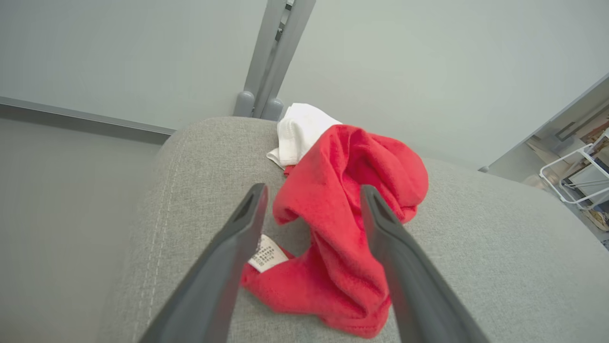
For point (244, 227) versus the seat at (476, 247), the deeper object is the seat at (476, 247).
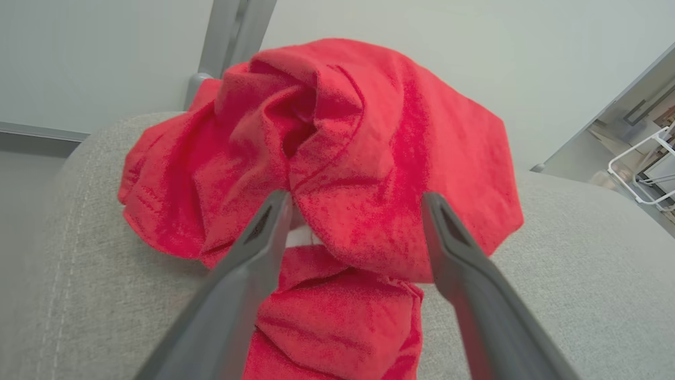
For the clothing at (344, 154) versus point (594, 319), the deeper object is point (594, 319).
